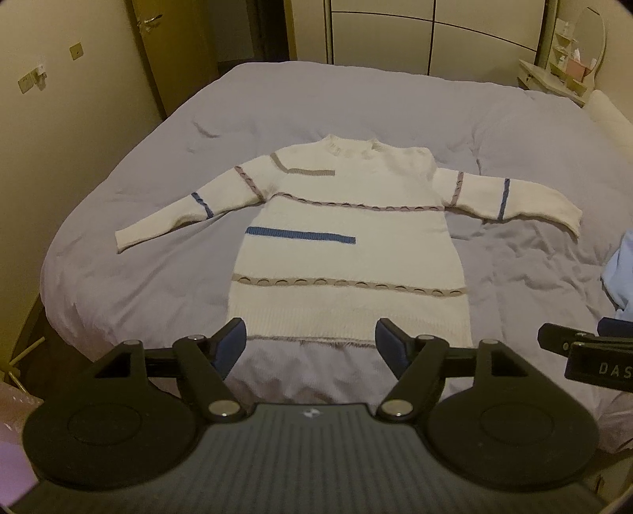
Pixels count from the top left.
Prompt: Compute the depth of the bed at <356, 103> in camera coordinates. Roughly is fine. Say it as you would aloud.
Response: Nine hundred ninety-three millimetres.

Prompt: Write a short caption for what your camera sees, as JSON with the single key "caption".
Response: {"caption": "A cream striped sweater spread out on a bed with grey bedding"}

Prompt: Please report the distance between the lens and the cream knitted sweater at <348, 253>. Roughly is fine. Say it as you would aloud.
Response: Five hundred seventy-four millimetres.

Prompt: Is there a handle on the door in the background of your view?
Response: Yes, the door has a handle.

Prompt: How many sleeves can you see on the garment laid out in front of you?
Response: You can see two sleeves.

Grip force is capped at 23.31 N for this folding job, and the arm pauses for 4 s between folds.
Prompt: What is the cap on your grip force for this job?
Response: The grip force is capped at 23.31 N.

